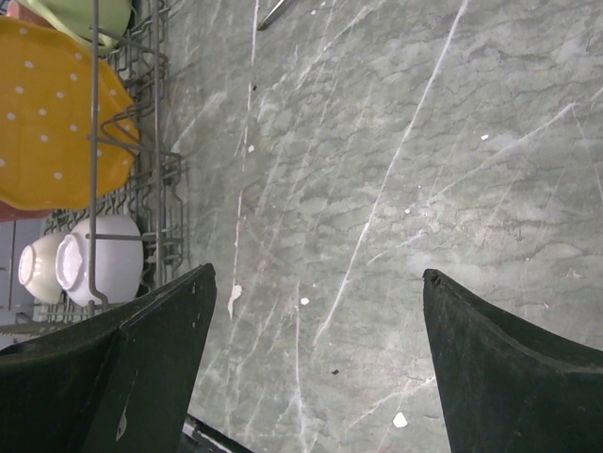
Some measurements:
[request] How far left or right should I steer the arm to line up with the yellow plate at 9,66? (Unit: metres) Use a full sentence.
[reply] The lateral move that lines the hand up with the yellow plate at 9,66 is 0.313 metres left.
[request] how far do I still have to push forward to be even with the yellow plate at 9,66
(Unit: metres) Use a full sentence.
[reply] The gripper's remaining advance to be level with the yellow plate at 9,66 is 0.292 metres.
